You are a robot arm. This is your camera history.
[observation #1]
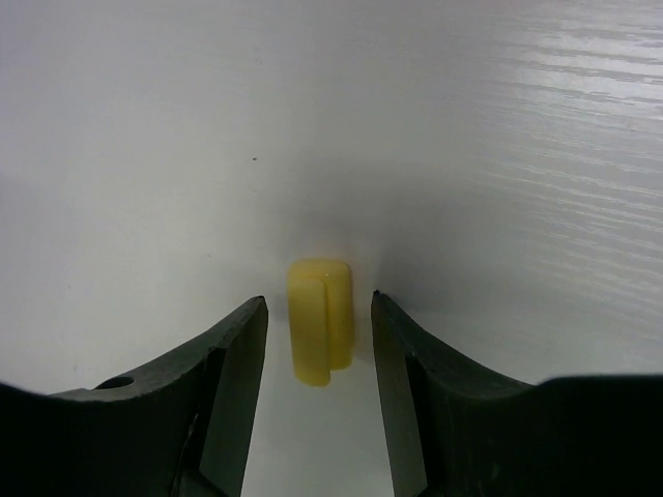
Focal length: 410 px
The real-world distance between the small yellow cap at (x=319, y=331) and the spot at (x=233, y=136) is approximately 0.08 meters.
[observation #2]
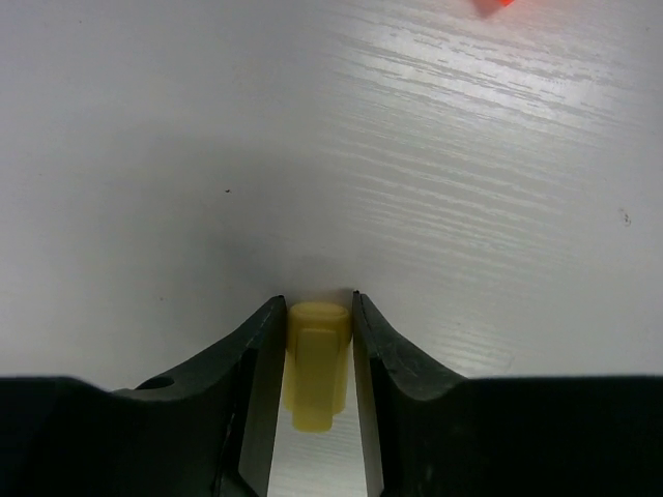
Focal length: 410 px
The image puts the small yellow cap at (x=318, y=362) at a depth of 0.13 meters.
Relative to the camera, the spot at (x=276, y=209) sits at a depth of 0.14 meters.
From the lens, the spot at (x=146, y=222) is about 0.14 meters away.
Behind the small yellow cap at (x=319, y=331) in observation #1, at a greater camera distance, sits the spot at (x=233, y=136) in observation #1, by 0.02 meters.
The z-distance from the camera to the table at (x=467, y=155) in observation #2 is 0.14 meters.
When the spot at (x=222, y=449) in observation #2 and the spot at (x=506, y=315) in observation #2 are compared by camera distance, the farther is the spot at (x=506, y=315) in observation #2.
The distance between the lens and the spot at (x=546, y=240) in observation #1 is 0.13 meters.
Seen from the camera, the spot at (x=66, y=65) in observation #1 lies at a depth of 0.19 meters.
